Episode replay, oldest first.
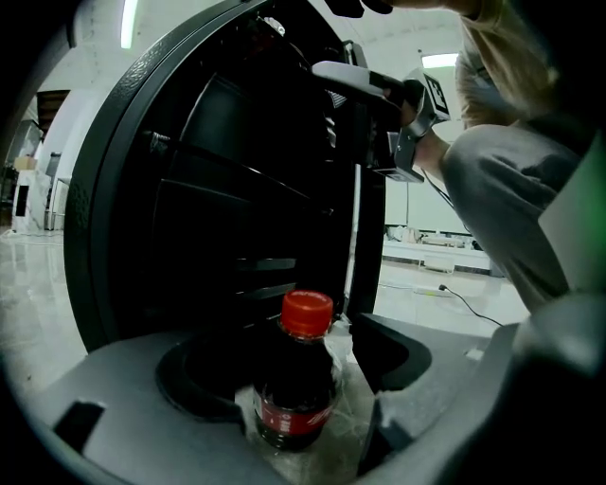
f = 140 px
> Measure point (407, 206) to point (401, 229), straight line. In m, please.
About 0.59m
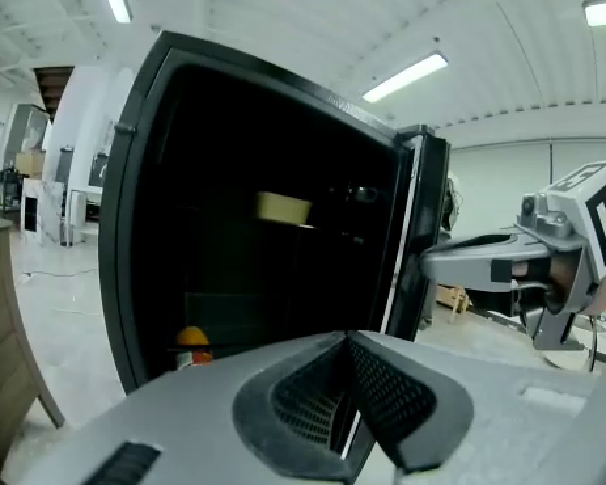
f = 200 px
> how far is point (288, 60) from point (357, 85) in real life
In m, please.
About 1.07m
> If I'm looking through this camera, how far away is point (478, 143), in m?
About 2.10m
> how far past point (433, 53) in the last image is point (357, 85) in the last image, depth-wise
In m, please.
About 1.28m
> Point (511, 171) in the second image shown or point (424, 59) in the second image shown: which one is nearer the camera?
Point (424, 59) in the second image shown
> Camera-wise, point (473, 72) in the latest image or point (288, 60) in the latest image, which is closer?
Point (473, 72) in the latest image
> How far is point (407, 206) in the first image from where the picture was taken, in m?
About 2.65m
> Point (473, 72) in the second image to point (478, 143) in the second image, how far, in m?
About 1.24m
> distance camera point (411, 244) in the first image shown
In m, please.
About 2.39m
